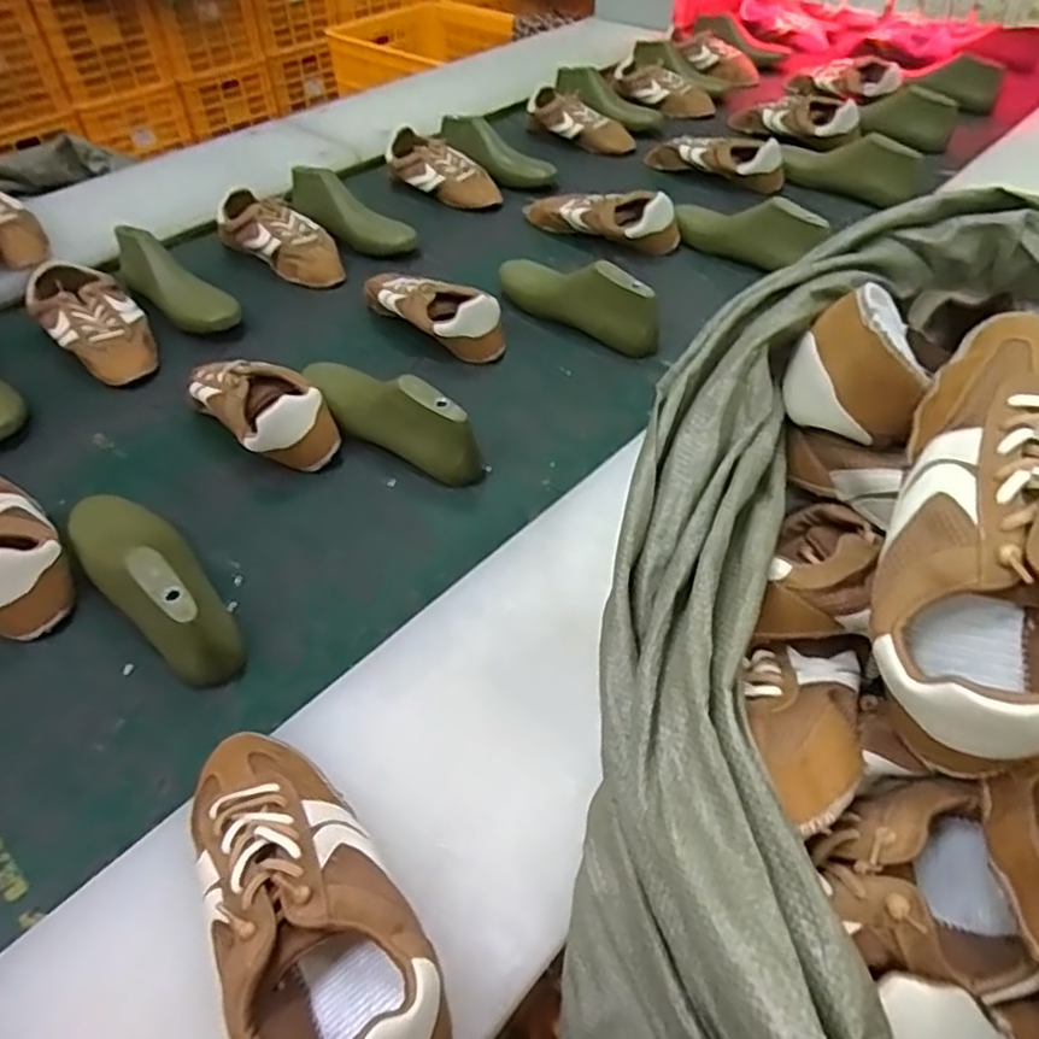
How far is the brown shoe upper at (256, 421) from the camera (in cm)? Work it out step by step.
Edge pixels: (189, 378), (341, 441)
Real span ~ 18.1 cm
Span in pixels = sqrt((341 - 189)**2 + (441 - 378)**2) = 165 px
Focal length ~ 730 px
Distance from the camera = focal length * real span / span in pixels = 730 * 18.1 / 165 = 80.1 cm
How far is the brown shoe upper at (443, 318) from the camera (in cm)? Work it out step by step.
Edge pixels: (367, 280), (503, 355)
Real span ~ 20.3 cm
Span in pixels = sqrt((503 - 367)**2 + (355 - 280)**2) = 155 px
Distance from the camera = focal length * real span / span in pixels = 730 * 20.3 / 155 = 95.6 cm
